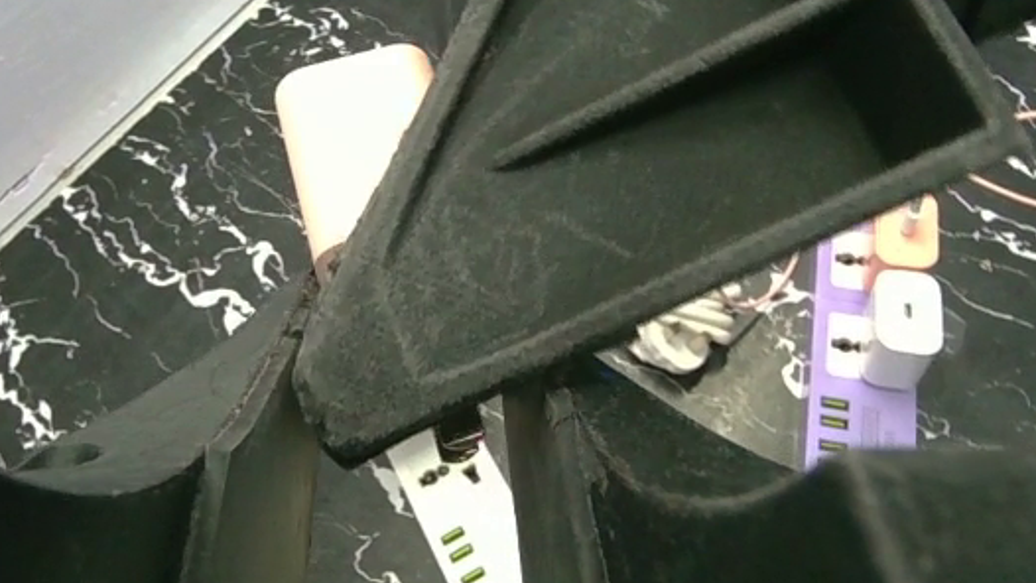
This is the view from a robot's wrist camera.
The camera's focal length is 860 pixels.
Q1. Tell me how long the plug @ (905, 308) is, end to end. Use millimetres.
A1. about 56 millimetres

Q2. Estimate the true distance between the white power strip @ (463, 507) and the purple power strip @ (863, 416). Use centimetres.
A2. about 20.3 centimetres

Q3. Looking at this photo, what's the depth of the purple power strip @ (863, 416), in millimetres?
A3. about 414 millimetres

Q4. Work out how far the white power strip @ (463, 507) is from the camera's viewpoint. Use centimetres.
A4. about 43.6 centimetres

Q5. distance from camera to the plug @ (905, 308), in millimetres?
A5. about 393 millimetres

